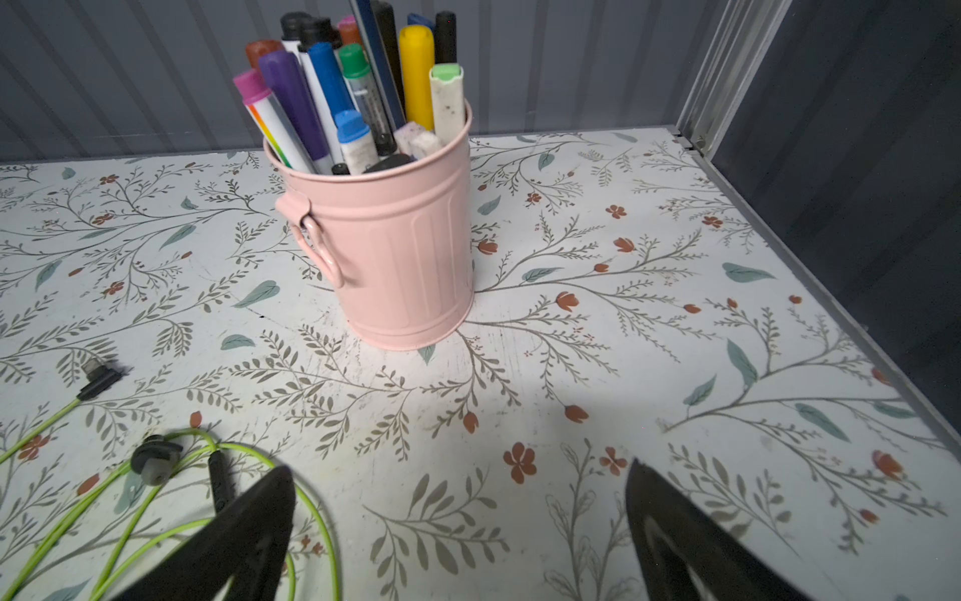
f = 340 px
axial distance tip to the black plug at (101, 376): 9.4 cm
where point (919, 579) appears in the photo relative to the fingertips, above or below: below
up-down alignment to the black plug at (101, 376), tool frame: down: 4.2 cm
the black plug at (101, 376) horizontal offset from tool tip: left: 21.7 cm
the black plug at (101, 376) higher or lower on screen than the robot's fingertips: higher
